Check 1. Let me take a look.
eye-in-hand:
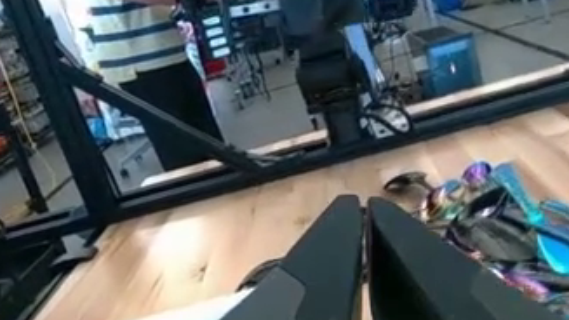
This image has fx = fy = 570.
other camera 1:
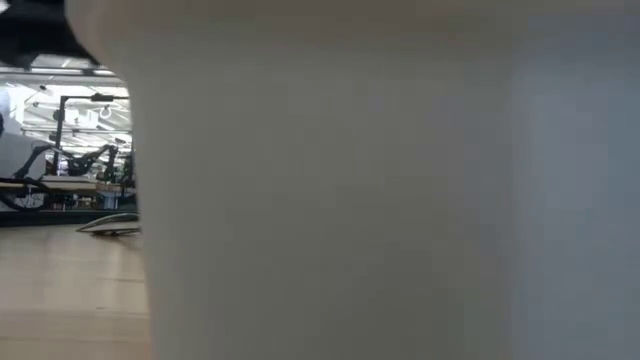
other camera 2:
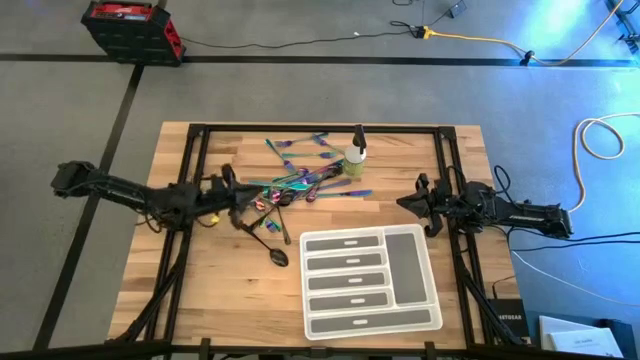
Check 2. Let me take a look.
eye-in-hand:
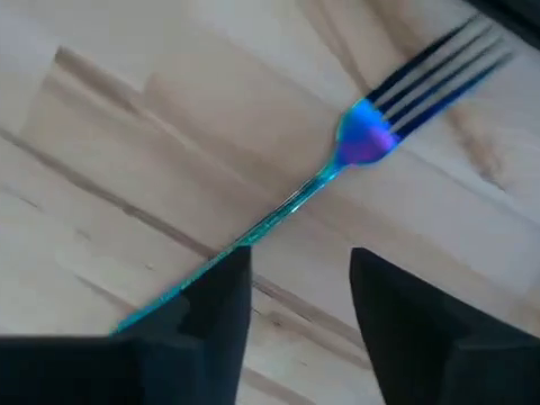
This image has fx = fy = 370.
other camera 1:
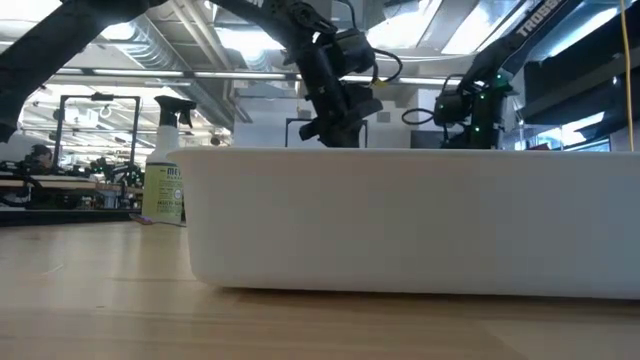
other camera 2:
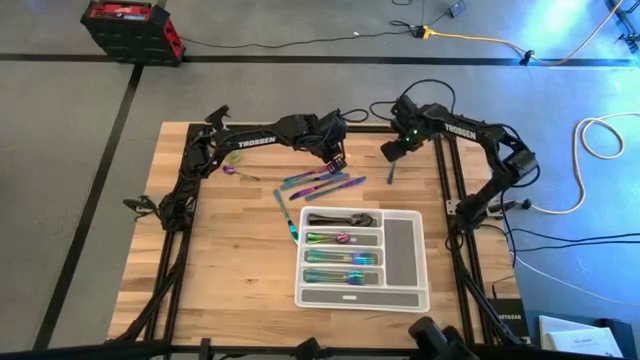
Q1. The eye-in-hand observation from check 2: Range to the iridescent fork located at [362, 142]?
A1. 15.6 cm.

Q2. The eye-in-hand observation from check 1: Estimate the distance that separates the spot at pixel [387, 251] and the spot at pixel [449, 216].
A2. 45.0 cm.

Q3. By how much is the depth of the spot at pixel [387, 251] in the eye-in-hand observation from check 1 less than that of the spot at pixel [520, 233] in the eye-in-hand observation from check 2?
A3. 7.7 cm.

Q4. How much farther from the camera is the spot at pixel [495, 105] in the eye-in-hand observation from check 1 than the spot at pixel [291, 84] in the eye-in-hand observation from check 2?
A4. 59.2 cm.

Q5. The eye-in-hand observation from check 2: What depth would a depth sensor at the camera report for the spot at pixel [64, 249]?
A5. 16.7 cm.

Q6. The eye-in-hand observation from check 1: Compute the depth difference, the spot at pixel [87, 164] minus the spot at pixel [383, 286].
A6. 69.5 cm.

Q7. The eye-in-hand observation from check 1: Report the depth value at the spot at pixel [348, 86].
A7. 72.7 cm.

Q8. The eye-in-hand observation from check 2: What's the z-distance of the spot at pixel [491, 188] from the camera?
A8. 15.9 cm.

